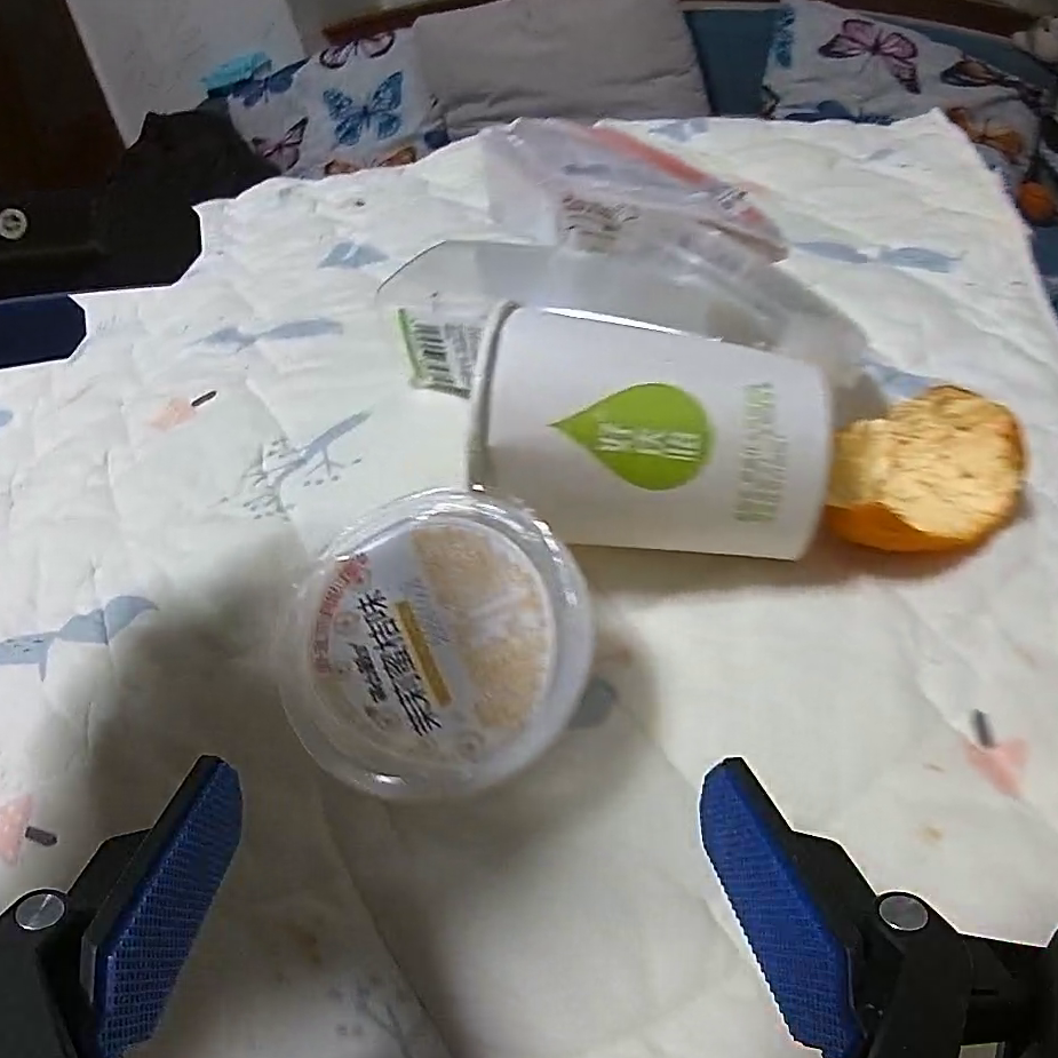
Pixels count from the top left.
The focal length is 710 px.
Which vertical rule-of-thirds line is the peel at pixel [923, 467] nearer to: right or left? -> right
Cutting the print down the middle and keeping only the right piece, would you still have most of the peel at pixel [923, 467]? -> yes
